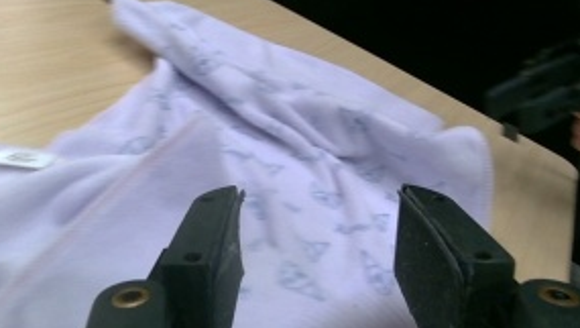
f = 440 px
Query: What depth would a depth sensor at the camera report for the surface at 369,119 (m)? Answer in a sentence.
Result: The distance from the camera to the surface at 369,119 is 0.372m.
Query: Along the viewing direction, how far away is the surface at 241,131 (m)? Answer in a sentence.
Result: The distance from the camera to the surface at 241,131 is 0.364m.
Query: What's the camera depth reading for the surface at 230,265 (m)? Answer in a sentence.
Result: The surface at 230,265 sits 0.087m from the camera.
